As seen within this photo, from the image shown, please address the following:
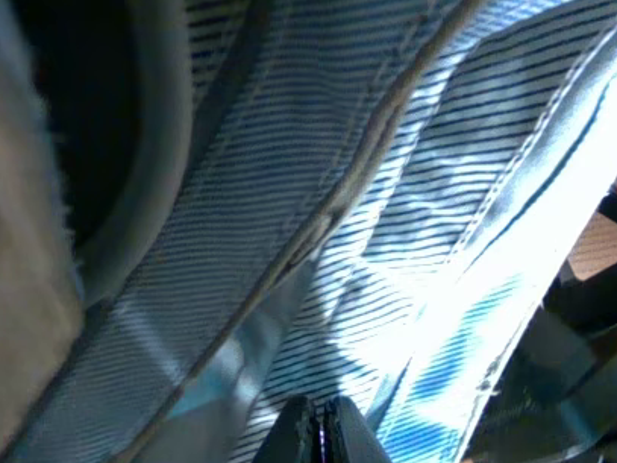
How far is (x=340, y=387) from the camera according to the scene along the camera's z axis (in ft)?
0.309

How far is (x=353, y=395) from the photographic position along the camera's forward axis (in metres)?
0.095

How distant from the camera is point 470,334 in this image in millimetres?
97

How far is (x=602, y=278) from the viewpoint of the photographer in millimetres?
186

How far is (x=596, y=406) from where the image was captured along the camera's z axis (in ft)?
0.313

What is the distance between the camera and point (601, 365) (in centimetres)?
10.1

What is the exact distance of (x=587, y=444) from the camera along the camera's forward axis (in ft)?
0.315

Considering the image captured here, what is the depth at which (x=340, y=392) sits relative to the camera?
0.094 m
